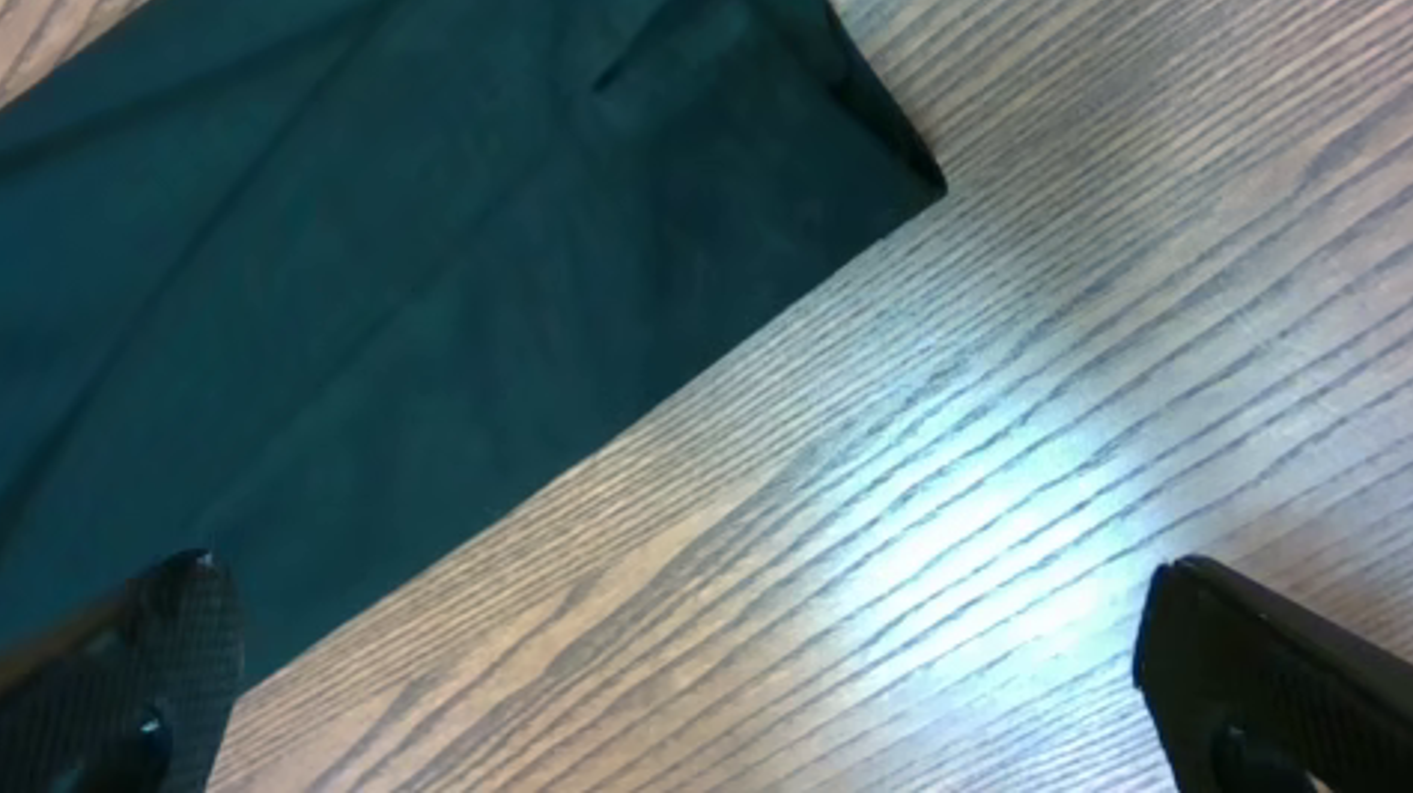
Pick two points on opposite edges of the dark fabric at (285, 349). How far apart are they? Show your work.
Physical span ≈ 17.1 cm
Edges: (79, 58), (433, 556)
Span in the image = √((433 - 79)² + (556 - 58)²) = 611 px
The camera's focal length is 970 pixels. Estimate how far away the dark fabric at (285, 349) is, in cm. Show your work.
Depth = focal length · physical span / span in the image = 970 · 17.1 / 611 = 27.1 cm
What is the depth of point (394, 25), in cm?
24.3
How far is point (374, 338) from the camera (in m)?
0.271
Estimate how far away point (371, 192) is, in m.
0.258
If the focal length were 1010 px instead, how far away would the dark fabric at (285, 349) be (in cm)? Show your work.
Depth = focal length · physical span / span in the image = 1010 · 17.1 / 611 = 28.3 cm
